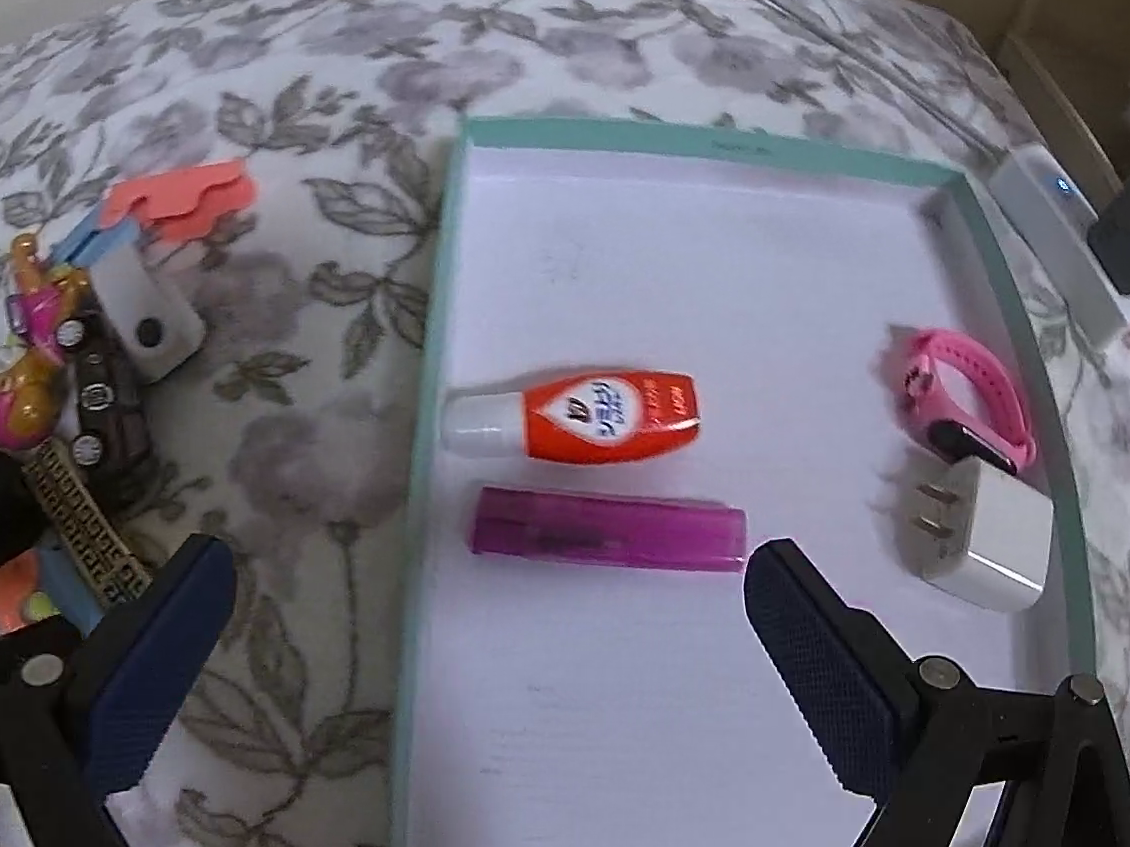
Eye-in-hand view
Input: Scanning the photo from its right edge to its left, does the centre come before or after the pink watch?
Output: after
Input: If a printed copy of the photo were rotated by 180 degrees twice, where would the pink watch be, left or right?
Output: right
